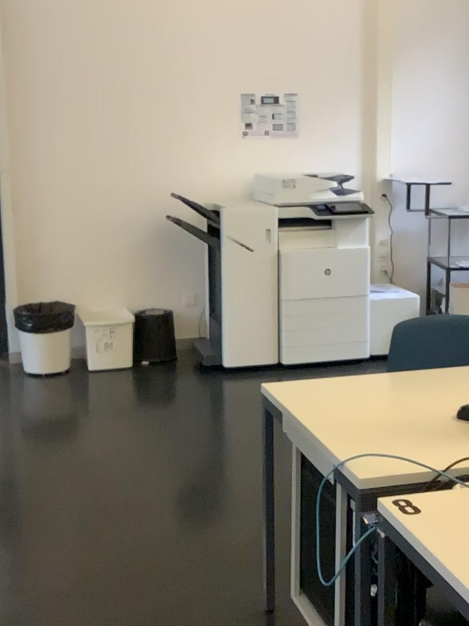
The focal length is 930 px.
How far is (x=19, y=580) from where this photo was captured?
3.16m

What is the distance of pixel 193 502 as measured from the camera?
3785 mm

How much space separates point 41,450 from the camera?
4373mm

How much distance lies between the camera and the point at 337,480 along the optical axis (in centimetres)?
224

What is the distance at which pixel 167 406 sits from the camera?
500 cm

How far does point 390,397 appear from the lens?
8.77 ft

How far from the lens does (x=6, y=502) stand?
12.5 feet

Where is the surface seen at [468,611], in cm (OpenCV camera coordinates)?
(40, 50, 158)

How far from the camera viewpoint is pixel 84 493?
3878 millimetres

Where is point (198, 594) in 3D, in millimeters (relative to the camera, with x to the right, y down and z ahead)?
(-116, 907, 3054)

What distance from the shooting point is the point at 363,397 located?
8.78ft
